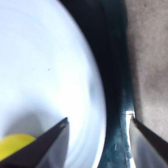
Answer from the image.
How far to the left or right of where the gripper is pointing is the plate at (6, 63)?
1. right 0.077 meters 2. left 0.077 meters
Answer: 2
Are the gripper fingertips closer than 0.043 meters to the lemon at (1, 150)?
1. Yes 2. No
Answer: 2
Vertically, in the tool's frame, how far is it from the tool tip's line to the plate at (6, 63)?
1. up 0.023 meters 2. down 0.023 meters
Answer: 1
